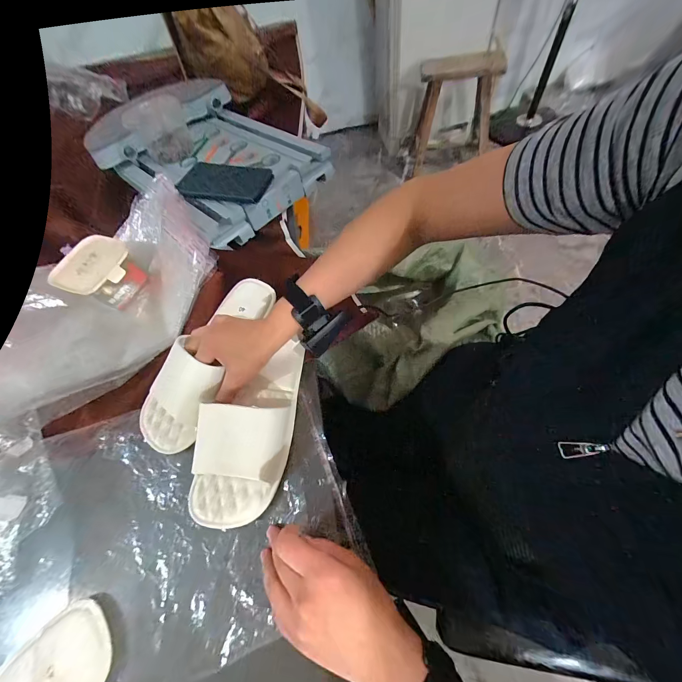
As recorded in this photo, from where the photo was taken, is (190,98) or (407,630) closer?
(407,630)

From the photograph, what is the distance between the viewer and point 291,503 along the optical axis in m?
0.330

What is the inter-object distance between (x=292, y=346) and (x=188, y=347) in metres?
0.132

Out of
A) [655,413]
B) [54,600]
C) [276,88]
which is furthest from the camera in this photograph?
[276,88]

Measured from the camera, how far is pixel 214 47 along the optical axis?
2.544 feet

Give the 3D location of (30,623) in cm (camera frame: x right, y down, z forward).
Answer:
(-32.5, 29.5, 30.6)

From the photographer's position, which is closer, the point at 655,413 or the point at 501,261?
the point at 655,413

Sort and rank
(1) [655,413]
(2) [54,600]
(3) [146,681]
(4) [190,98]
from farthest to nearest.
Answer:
1. (4) [190,98]
2. (2) [54,600]
3. (3) [146,681]
4. (1) [655,413]

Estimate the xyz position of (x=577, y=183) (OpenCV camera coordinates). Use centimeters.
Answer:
(17.8, -11.8, 21.9)

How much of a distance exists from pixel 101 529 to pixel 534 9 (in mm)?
2596

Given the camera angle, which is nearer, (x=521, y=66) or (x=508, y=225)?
(x=508, y=225)

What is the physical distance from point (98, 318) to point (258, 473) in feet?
1.315

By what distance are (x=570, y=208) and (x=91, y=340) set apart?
63.5 cm

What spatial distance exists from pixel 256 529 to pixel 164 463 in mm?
150

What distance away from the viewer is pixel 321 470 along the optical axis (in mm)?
343

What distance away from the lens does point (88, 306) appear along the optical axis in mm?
501

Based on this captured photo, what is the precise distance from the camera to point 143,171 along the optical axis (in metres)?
0.635

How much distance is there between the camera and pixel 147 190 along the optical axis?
550mm

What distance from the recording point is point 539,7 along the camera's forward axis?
150.5cm

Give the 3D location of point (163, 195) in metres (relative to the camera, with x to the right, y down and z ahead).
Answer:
(-0.324, -0.266, 0.534)

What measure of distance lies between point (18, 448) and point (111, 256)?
30.3 cm

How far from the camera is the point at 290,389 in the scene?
0.387 m

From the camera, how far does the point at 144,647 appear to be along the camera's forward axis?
0.290m
